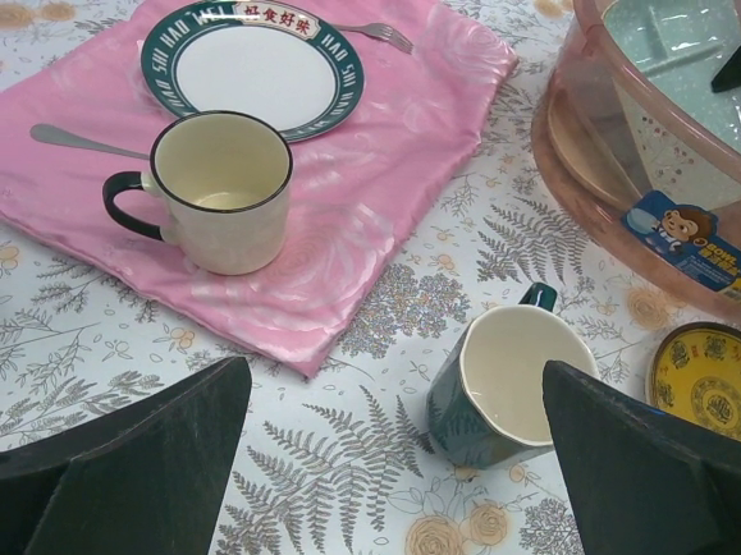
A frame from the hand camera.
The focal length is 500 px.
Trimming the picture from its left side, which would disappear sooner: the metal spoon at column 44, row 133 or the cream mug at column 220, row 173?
the metal spoon
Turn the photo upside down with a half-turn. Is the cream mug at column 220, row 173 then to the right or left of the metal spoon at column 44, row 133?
left
